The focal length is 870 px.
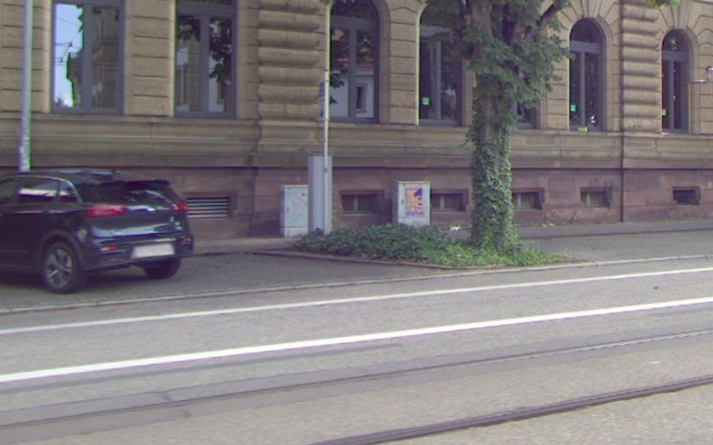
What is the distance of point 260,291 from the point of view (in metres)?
11.8

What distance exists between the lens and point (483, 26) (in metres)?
14.3

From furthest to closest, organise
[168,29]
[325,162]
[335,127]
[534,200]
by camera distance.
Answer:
1. [534,200]
2. [335,127]
3. [168,29]
4. [325,162]

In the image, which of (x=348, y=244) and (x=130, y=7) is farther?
(x=130, y=7)

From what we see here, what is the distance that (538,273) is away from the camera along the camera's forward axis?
12.7 m

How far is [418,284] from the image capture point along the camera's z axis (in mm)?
11706

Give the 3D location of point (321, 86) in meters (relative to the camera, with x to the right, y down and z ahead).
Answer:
(-0.64, -2.51, 16.88)

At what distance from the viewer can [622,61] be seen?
74.6 ft

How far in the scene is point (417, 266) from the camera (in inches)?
545

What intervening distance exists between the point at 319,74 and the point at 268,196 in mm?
2862

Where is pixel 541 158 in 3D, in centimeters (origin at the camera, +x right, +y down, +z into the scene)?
(469, -154, 2163)

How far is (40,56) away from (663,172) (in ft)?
51.7

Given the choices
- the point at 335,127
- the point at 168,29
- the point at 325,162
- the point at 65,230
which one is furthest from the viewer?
the point at 335,127

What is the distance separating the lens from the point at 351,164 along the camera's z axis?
1991 centimetres

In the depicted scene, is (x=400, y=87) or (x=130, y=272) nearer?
(x=130, y=272)

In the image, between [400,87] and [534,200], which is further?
[534,200]

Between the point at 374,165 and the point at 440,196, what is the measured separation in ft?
6.61

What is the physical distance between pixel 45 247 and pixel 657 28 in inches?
692

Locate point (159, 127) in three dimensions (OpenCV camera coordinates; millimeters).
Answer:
(-3865, -1864, 18404)

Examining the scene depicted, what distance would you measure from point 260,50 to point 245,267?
632 cm

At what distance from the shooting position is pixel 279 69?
1902cm

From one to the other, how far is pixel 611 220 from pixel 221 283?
1252cm

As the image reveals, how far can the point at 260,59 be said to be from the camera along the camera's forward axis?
18964 mm
